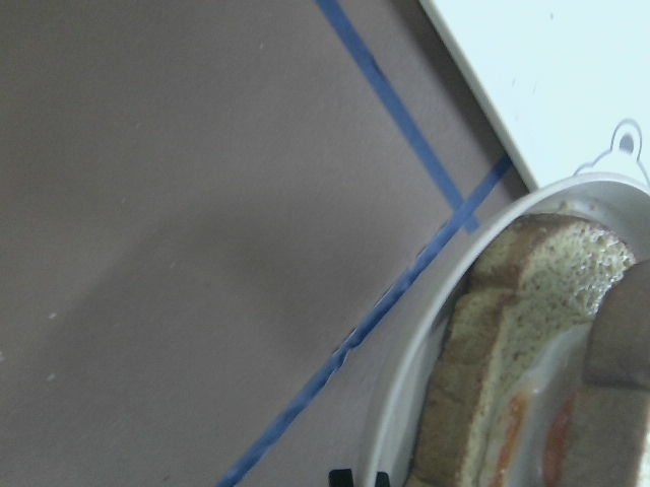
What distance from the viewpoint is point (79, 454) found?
0.21 metres

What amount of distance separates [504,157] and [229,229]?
17.7cm

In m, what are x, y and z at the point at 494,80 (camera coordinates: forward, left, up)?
(0.277, -0.099, 0.097)

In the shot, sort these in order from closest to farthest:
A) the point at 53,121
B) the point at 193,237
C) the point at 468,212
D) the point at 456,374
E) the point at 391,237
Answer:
1. the point at 456,374
2. the point at 53,121
3. the point at 193,237
4. the point at 391,237
5. the point at 468,212

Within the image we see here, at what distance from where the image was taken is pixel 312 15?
226mm

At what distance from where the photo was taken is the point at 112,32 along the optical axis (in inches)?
7.49

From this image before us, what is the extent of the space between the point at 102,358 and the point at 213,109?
121 millimetres

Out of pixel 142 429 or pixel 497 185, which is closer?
pixel 142 429

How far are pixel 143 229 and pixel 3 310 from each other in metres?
0.06

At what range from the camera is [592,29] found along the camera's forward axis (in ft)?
1.02

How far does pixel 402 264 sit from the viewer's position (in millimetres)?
271

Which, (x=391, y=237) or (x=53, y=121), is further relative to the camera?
(x=391, y=237)

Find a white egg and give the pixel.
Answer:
(537, 406)

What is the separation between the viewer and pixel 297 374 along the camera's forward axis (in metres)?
0.25

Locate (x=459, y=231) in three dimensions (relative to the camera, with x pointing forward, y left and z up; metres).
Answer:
(0.285, -0.081, 0.009)

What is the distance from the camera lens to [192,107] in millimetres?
208

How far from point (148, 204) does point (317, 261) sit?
0.09 m

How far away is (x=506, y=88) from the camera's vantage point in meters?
0.28
